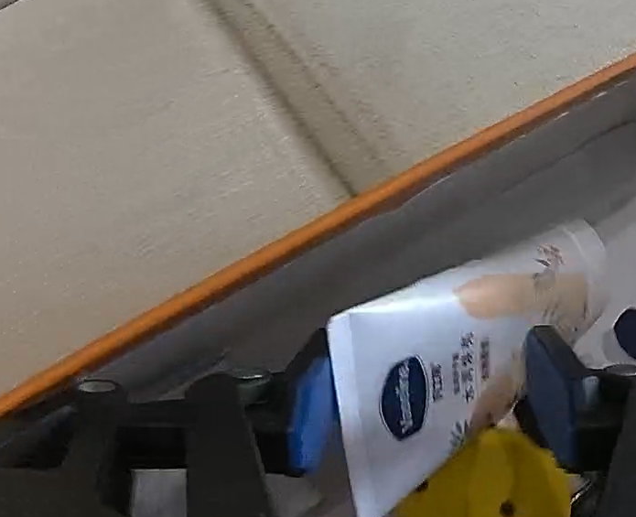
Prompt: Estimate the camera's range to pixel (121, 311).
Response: 8.6 inches

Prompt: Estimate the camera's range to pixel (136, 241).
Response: 9.0 inches

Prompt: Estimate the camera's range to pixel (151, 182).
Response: 9.3 inches

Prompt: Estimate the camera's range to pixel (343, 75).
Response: 9.9 inches

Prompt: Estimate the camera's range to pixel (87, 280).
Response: 8.7 inches

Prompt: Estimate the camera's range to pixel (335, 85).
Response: 9.8 inches

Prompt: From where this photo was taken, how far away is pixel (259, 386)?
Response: 4.2 inches

